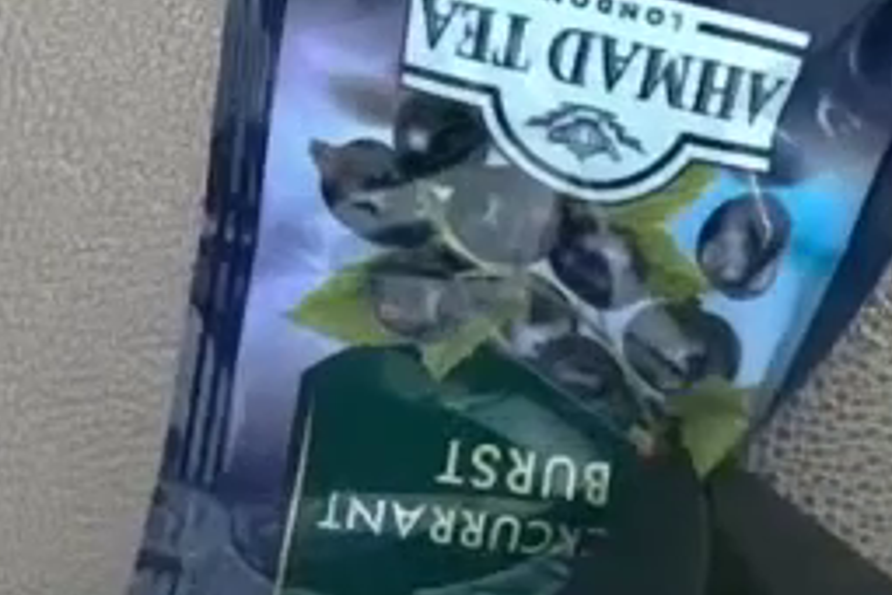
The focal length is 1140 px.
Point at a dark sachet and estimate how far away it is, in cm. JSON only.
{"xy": [596, 78], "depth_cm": 8.8}
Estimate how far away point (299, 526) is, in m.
0.096
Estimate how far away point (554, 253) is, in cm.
9.1
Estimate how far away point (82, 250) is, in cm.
10.0
